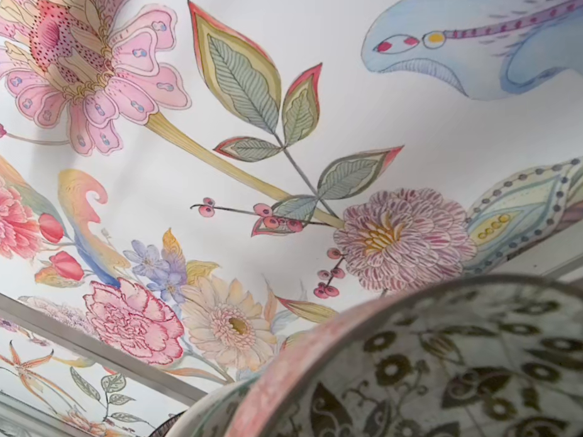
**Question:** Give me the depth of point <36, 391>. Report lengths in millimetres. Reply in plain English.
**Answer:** Point <36, 391> appears at a camera distance of 650 millimetres.

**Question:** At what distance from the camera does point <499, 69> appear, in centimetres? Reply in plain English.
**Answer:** Point <499, 69> lies at roughly 24.4 centimetres from the camera.

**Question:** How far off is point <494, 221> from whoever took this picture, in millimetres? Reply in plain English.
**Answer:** The range from the camera to point <494, 221> is 292 millimetres.

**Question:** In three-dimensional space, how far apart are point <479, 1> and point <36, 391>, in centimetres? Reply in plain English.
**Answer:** The estimated distance from point <36, 391> to point <479, 1> is 77.8 centimetres.

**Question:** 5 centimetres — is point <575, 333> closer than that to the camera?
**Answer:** no

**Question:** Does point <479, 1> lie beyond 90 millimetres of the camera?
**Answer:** yes

